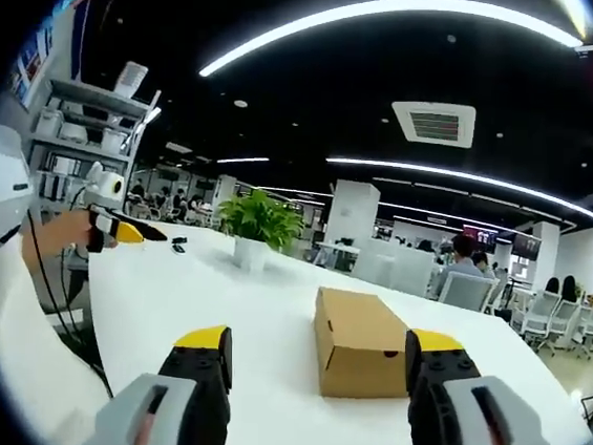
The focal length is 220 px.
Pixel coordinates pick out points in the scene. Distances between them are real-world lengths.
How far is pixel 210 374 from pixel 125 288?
50.4 cm

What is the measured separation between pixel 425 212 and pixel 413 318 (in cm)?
503.6

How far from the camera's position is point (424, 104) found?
69.73 inches

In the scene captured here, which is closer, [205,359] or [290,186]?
[205,359]

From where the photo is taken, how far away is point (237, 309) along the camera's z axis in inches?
19.55

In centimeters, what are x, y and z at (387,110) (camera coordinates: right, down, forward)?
(114.3, -145.4, 240.4)

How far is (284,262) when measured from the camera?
1.256 metres

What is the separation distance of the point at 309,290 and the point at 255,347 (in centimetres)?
47.2

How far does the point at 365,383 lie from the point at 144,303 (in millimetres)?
445

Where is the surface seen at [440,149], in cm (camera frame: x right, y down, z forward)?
(219.2, -116.2, 275.5)

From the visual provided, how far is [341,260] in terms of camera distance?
445.4 cm

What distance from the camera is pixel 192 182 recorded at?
522.3cm

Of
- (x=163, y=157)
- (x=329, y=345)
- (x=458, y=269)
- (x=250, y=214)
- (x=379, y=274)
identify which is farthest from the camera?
(x=163, y=157)

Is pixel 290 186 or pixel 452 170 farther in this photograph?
pixel 290 186

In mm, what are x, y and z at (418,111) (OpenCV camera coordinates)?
(1310, -1243, 1941)

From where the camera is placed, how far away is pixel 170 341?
0.932 ft

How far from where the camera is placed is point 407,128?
2376mm

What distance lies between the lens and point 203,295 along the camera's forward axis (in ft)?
1.693

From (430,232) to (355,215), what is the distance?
198.5 cm

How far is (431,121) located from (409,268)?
75.74 inches

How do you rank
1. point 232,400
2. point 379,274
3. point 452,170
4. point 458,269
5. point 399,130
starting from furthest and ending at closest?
point 452,170
point 399,130
point 458,269
point 379,274
point 232,400

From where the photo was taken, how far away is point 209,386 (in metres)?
0.061
